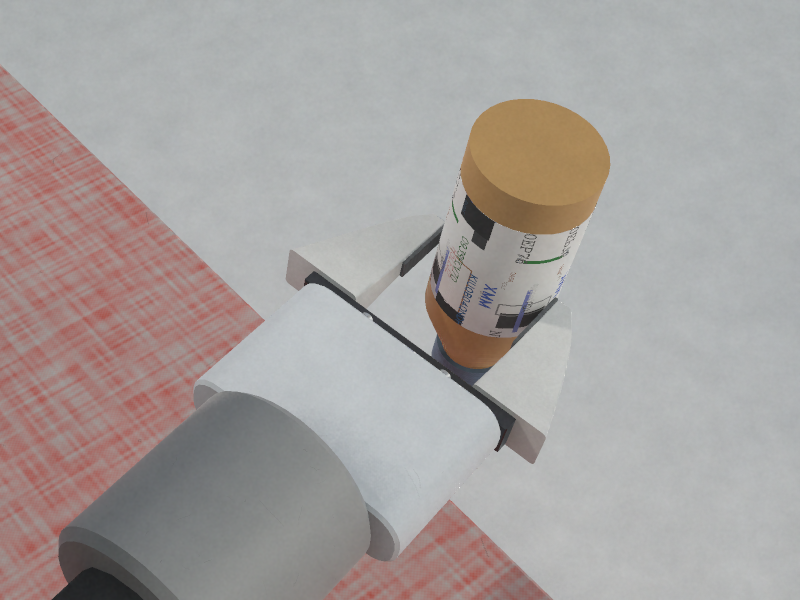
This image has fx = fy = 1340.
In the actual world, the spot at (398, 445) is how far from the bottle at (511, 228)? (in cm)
Straight line: 8.2 cm.
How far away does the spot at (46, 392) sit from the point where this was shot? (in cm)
Roughly 62.4 cm.
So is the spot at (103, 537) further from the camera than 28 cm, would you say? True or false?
true
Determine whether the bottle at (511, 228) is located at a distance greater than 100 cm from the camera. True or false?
false
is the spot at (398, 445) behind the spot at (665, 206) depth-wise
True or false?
false
